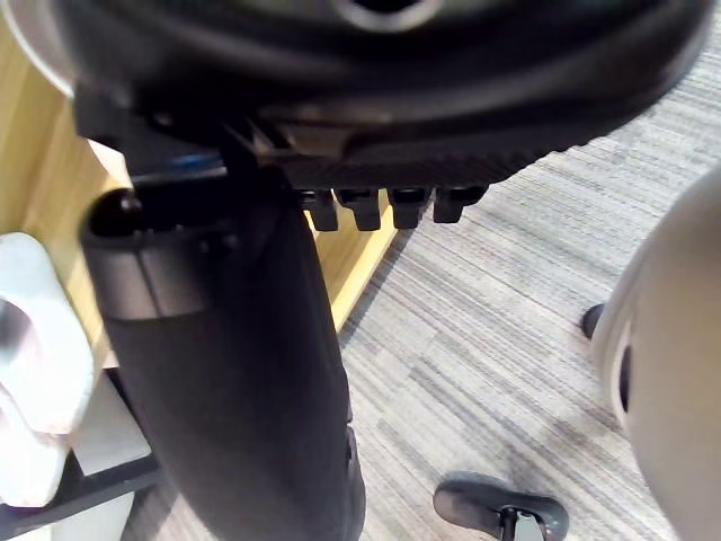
The camera is separated from the spot at pixel (x=368, y=98) by 0.044 m.
The camera is separated from the spot at pixel (x=110, y=311) by 0.042 m.
Seen from the camera, the spot at pixel (x=575, y=382) lies at a depth of 0.473 m.
The spot at pixel (x=273, y=54) sits 0.040 m from the camera.
A straight line from the spot at pixel (x=273, y=54) to the spot at pixel (x=368, y=98) would be 0.012 m long.
The camera's distance to the spot at pixel (x=364, y=325) comes out to 0.639 m.
Looking through the camera, the spot at pixel (x=674, y=460) is about 0.158 m away.
